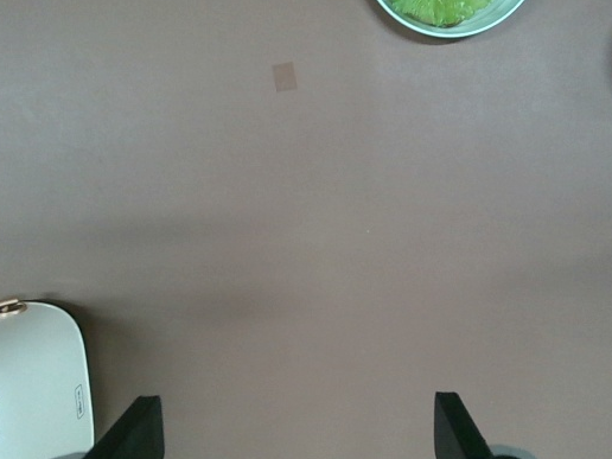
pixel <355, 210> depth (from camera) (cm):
54.4
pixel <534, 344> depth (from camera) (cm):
56.4
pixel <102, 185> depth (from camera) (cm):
55.3
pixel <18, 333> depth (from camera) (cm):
50.4
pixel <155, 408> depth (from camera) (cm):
14.9
